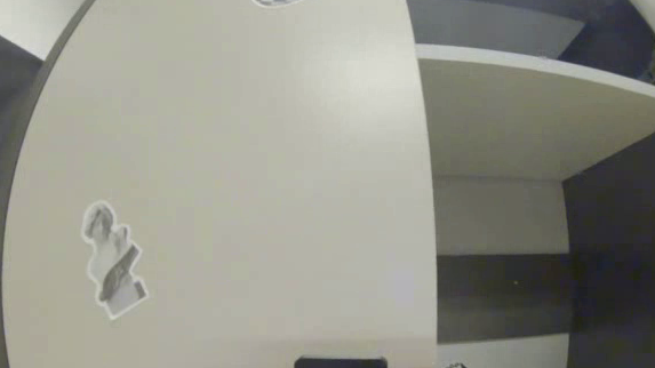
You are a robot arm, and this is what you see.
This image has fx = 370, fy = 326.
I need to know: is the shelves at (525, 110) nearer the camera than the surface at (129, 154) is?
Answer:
no
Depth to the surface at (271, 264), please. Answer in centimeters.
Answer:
approximately 14 cm
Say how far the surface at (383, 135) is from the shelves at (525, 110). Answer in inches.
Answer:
approximately 7 in
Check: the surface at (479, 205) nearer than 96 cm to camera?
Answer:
yes
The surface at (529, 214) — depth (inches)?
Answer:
approximately 16 in
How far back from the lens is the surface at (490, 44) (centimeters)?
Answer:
approximately 41 cm
